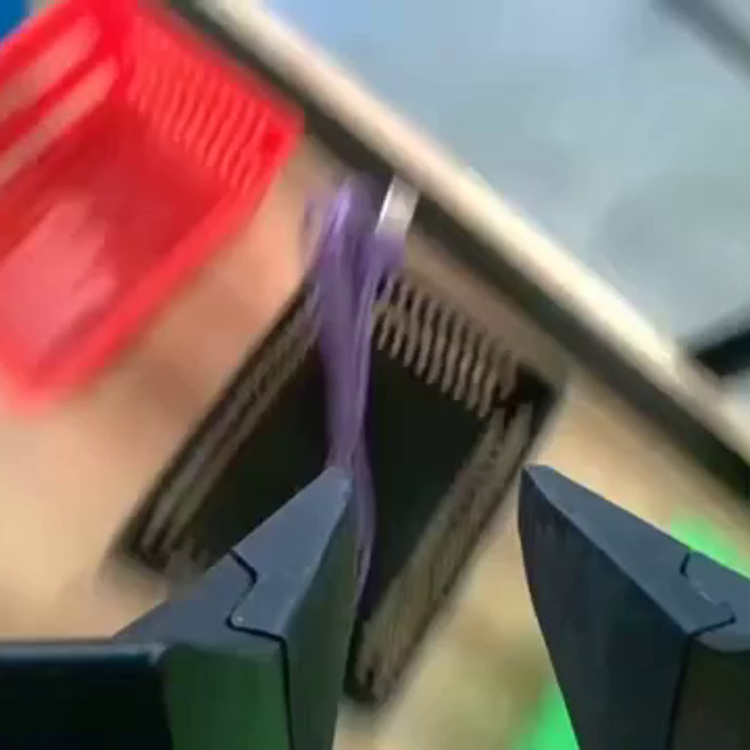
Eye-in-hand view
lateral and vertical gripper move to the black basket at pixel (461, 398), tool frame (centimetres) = 2.3 right; 5.9 down
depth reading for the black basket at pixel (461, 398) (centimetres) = 29.8
